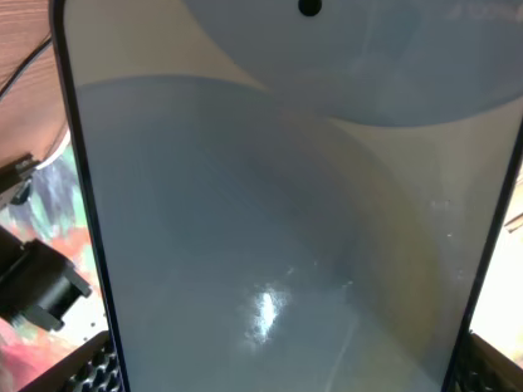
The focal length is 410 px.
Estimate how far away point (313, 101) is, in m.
0.07
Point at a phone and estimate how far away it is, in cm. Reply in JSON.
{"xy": [301, 116], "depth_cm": 6.7}
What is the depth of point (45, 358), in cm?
130.8
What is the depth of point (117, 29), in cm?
6.2
